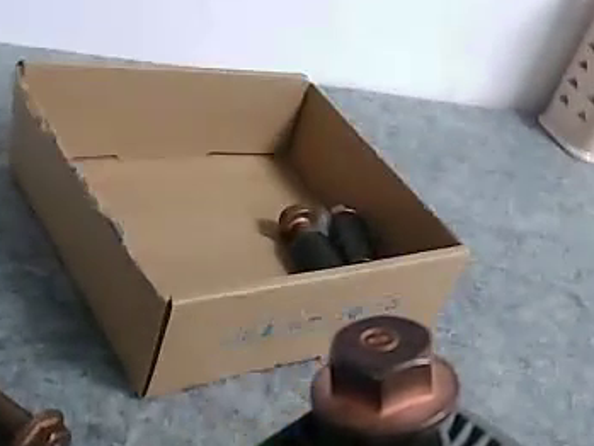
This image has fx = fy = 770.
Wider than 85 mm? I mean the cardboard box. (yes/no)
Yes.
Tell me: the bolt or the cardboard box, which is nearer the camera?
bolt
